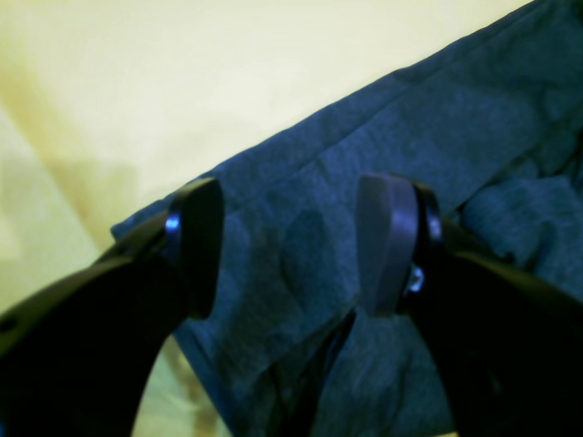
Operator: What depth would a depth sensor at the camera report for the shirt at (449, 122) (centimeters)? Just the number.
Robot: 18.7
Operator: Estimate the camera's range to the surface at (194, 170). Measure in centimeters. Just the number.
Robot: 14.8
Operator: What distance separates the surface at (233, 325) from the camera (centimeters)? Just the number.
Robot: 14.2
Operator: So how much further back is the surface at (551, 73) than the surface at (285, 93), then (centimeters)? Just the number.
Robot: 5.7
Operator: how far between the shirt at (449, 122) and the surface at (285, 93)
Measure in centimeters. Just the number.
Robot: 9.6
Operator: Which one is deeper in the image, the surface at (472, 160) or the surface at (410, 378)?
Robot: surface at (472, 160)
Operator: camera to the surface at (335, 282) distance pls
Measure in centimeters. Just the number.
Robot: 15.7
